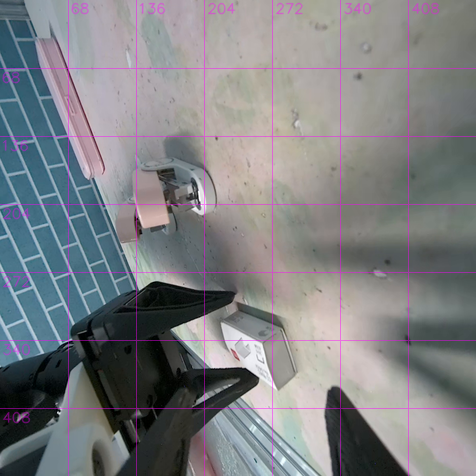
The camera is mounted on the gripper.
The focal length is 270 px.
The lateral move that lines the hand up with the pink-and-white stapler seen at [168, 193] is 49 mm to the left.
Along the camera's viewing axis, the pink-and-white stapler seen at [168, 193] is 161 mm out.
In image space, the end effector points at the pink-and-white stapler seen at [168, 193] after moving up.
